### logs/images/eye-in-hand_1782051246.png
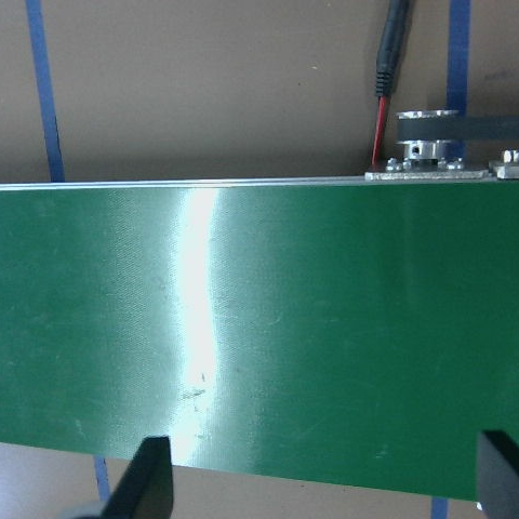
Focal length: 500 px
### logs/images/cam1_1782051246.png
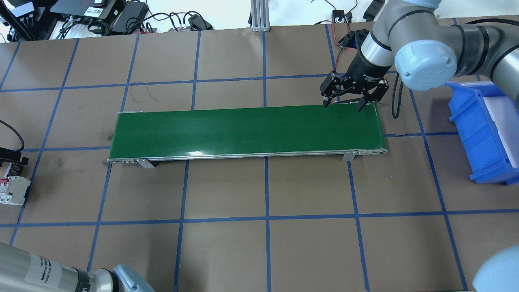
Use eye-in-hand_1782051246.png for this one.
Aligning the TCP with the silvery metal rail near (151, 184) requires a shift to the left.
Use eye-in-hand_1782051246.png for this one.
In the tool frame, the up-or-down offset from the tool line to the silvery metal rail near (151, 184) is 87 millimetres up.
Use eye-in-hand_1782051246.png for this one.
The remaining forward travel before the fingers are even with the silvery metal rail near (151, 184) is 81 millimetres.
